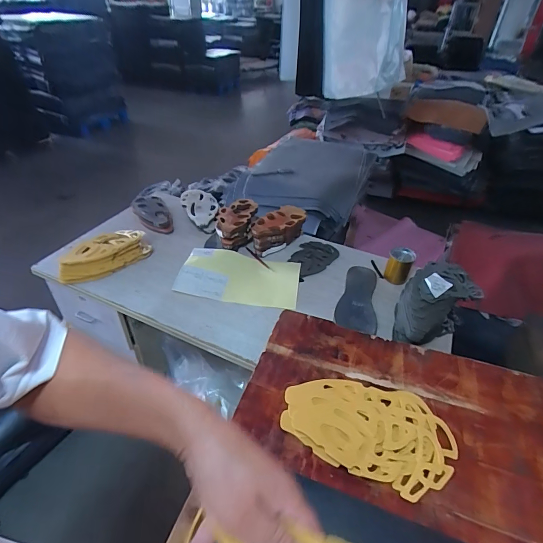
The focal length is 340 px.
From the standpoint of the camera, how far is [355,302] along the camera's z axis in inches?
37.03

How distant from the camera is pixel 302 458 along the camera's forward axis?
522 millimetres

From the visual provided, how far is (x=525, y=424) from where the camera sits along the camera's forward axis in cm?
56.6

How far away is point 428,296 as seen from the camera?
30.56 inches

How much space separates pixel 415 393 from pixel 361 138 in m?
2.301

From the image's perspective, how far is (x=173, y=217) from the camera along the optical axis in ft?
4.167

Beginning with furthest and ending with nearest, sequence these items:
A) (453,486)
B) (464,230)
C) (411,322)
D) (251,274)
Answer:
(464,230)
(251,274)
(411,322)
(453,486)

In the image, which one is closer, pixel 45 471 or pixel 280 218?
pixel 280 218

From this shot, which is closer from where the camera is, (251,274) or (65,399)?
(65,399)

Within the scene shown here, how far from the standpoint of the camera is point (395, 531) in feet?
1.454

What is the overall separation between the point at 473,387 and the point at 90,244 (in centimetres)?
103.6

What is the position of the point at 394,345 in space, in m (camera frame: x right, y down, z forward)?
(0.245, 0.148, 0.688)

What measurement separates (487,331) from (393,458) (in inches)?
48.75

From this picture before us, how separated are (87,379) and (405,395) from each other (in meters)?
0.499

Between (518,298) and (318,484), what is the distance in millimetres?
1526

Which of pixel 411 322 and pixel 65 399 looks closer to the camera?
pixel 65 399

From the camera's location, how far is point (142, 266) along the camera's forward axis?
1.089 m

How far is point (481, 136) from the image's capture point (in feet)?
7.320

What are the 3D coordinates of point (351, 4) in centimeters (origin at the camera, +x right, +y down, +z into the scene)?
(12.4, -41.5, 53.4)

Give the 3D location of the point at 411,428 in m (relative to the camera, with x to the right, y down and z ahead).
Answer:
(0.222, 0.250, 0.546)

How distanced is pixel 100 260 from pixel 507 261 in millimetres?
1765

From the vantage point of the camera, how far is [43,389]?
1.050 ft

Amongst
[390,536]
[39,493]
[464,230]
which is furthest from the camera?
[464,230]
